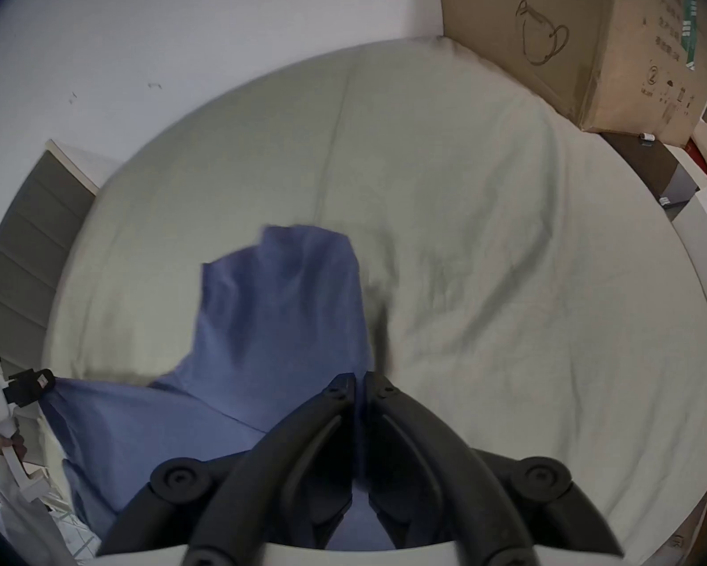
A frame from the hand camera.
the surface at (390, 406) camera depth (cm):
7.7
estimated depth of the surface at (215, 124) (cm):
45.0
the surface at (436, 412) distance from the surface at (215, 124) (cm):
66.2
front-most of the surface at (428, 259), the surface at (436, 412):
surface at (436, 412)
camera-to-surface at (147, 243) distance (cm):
32.0
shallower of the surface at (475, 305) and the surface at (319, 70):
surface at (475, 305)
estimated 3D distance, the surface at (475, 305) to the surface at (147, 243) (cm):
46.1
